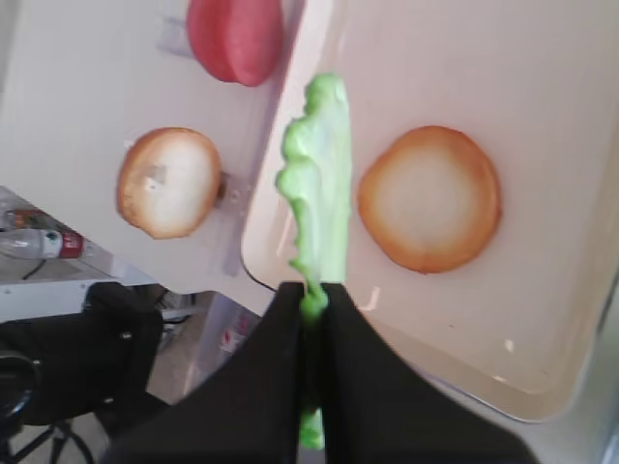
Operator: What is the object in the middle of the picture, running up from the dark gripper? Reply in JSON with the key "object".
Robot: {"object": "a long, wavy-edged green leaf, like lettuce"}
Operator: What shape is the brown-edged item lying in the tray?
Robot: It is roughly round, like a flat disc.
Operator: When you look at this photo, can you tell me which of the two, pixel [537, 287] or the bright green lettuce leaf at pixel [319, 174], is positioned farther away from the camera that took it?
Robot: Of the two, pixel [537, 287] and the bright green lettuce leaf at pixel [319, 174], the farther is pixel [537, 287].
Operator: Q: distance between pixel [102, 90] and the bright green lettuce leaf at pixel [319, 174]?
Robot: Measured point to point, pixel [102, 90] and the bright green lettuce leaf at pixel [319, 174] are 19.8 inches apart.
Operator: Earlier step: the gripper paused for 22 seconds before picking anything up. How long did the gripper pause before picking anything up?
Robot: The gripper paused for 22 seconds.
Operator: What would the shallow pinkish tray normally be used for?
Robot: Holding or carrying items
